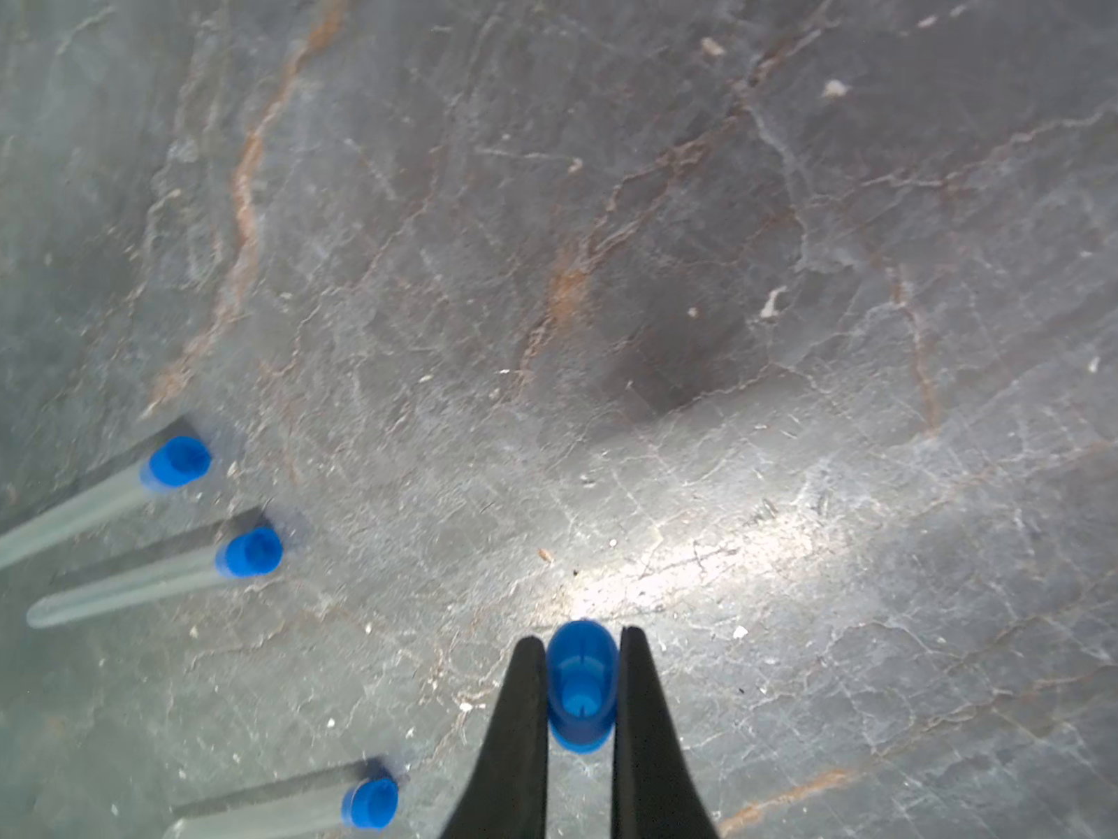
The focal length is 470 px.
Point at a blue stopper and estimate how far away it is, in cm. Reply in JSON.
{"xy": [372, 799], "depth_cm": 19.7}
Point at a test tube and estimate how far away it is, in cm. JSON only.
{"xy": [181, 461], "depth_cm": 17.8}
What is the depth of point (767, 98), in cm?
11.3
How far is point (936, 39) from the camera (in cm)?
10.3
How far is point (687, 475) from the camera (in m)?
0.140
